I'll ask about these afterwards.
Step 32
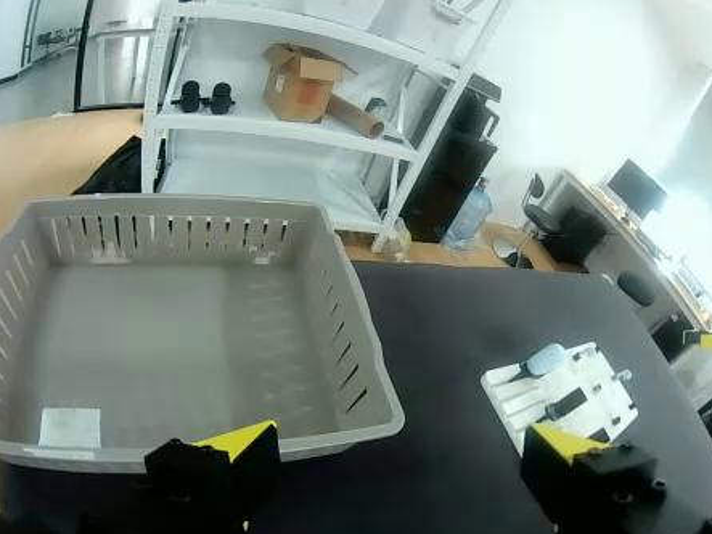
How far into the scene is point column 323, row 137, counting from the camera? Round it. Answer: 1.3m.
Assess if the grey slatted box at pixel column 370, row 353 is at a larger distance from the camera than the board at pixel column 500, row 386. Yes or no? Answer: No.
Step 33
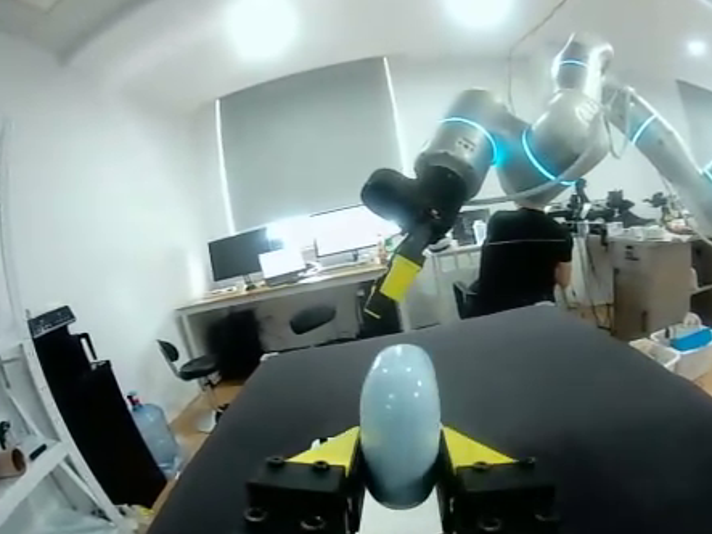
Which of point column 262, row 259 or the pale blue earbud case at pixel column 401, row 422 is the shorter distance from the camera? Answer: The pale blue earbud case at pixel column 401, row 422.
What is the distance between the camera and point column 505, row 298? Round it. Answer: 1.5m.
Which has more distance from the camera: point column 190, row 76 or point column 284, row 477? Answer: Point column 190, row 76.
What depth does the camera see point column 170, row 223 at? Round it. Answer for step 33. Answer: 2.4m.
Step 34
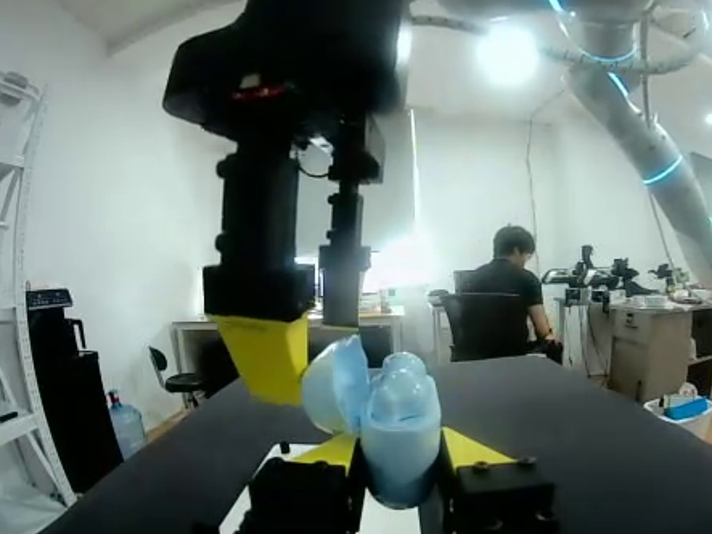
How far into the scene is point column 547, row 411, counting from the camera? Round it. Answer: 0.4m.
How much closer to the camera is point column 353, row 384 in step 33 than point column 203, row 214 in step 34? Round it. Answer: 2.3m.
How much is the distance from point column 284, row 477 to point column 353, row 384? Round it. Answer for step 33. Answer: 0.5m.
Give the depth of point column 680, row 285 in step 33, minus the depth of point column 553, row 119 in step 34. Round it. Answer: -1.5m.
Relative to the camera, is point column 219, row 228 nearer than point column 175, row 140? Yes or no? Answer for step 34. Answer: No.
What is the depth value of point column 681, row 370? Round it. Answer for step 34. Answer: 1.1m.
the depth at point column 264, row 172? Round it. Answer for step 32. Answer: 1.7m.
